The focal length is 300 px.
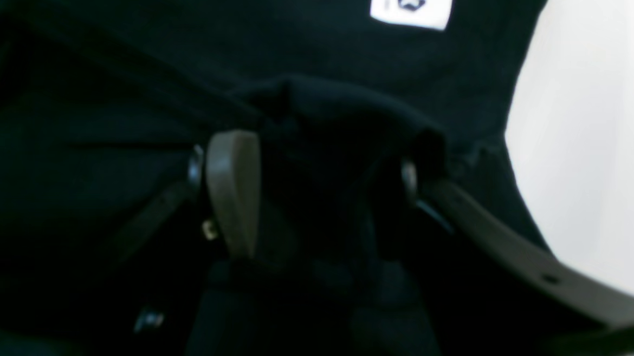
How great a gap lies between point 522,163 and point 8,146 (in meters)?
0.217

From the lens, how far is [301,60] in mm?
118

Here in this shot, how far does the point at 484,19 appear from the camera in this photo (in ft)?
0.416

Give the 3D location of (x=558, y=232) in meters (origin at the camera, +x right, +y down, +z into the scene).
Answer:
(0.117, 0.027, 0.144)

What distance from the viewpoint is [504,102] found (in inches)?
5.02

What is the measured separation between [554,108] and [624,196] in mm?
59

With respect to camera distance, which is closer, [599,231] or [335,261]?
[335,261]

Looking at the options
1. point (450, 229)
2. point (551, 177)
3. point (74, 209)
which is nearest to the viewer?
point (450, 229)

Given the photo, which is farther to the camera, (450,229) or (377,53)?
(377,53)

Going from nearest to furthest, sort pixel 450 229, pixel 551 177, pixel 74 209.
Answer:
pixel 450 229
pixel 74 209
pixel 551 177

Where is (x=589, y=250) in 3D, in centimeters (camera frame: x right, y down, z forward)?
(13.4, 3.6, 14.6)

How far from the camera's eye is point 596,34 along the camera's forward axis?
0.155 m

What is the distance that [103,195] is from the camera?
110 millimetres

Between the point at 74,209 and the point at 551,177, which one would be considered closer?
the point at 74,209

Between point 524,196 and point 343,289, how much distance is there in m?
0.100

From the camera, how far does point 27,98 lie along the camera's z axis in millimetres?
110

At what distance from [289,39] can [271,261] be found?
86 millimetres

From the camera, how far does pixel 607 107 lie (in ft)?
0.501

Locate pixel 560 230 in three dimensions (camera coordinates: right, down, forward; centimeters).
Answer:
(11.8, 2.5, 14.5)

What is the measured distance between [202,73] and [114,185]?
0.179 ft

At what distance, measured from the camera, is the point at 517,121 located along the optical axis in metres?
0.143

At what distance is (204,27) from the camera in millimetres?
115

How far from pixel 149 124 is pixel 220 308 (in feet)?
0.245
